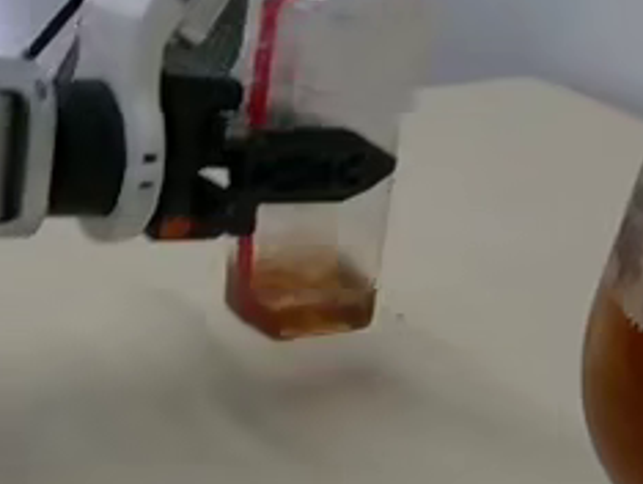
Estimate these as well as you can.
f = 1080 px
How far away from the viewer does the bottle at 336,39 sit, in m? 0.373 m
